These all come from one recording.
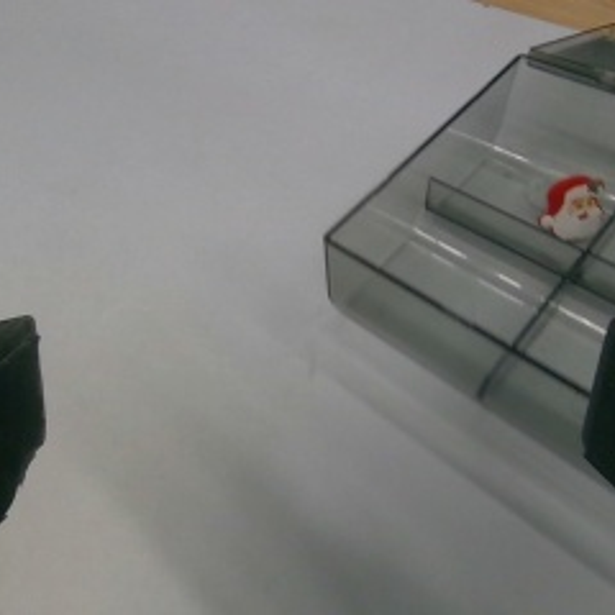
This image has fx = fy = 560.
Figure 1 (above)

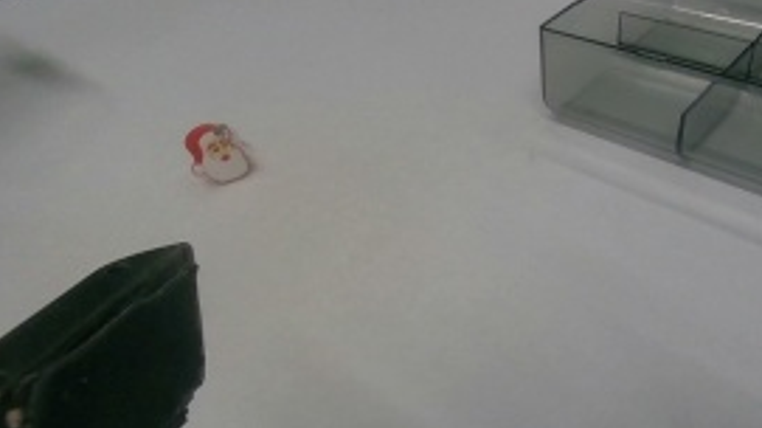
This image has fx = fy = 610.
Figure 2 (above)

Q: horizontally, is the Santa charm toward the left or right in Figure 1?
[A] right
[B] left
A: A
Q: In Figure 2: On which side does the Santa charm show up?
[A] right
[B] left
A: B
